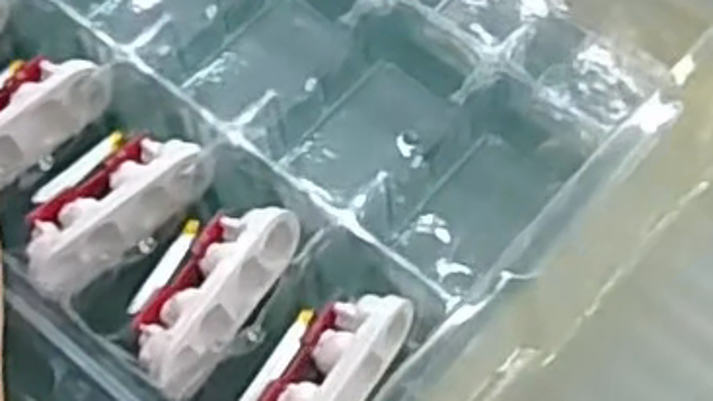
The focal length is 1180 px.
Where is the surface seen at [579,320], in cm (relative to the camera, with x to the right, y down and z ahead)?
(6.5, 3.5, 34.0)

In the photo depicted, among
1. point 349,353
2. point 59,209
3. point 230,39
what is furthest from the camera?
point 230,39

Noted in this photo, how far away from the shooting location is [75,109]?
371 mm

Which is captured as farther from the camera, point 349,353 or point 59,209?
point 59,209

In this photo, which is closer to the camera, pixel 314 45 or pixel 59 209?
pixel 59 209

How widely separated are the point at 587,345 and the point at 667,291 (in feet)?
0.102

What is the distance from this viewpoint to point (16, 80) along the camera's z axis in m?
0.375

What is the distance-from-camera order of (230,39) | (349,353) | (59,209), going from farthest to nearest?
1. (230,39)
2. (59,209)
3. (349,353)

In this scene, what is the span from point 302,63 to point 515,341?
127 mm

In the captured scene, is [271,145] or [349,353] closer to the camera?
[349,353]

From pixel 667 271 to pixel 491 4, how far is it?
10.9 centimetres

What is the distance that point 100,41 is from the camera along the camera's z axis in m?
0.368

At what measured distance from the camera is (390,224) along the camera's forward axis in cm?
36.0

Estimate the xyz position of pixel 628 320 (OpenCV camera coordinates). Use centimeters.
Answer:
(7.9, 3.5, 34.1)

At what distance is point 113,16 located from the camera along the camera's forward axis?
0.392 metres

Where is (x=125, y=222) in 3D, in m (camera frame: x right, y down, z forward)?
(-0.068, 0.007, 0.352)

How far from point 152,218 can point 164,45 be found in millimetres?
63

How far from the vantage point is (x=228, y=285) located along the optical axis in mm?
338

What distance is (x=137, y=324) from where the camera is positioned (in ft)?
1.108

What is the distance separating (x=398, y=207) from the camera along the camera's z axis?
363mm

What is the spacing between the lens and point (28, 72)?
1.232ft

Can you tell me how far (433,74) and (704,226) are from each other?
0.101 m

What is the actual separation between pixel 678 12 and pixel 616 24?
0.072 ft
